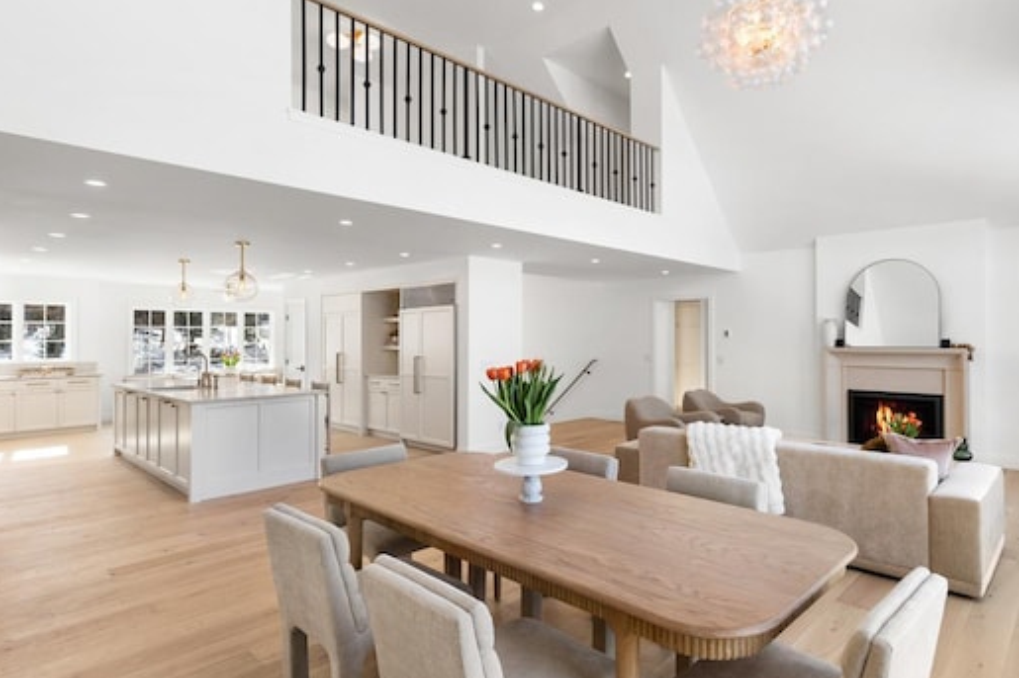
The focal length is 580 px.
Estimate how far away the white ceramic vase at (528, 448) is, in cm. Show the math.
Endpoints: (530, 424), (530, 467)
Actual span ≈ 15.8 cm
Span in the image = 467 − 424 = 43 px
Distance from the camera = focal length × actual span ÷ span in the image = 580 × 15.8 ÷ 43 = 213.1 cm
